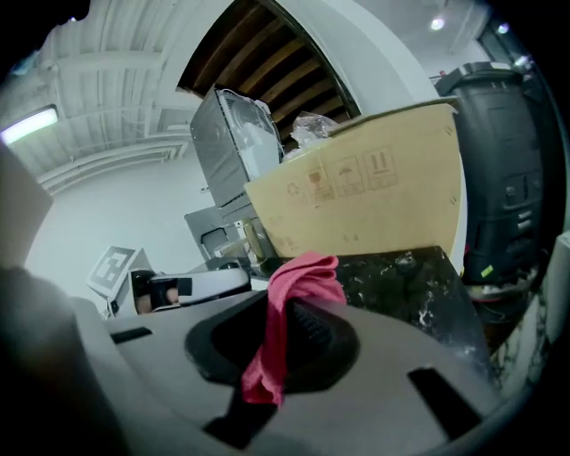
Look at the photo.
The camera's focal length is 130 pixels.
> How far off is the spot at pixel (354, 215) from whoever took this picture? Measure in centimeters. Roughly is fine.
25
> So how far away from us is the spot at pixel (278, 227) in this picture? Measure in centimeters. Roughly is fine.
40
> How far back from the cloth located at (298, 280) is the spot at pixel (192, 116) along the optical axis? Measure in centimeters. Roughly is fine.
138
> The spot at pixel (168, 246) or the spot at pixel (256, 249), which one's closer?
spot at pixel (256, 249)
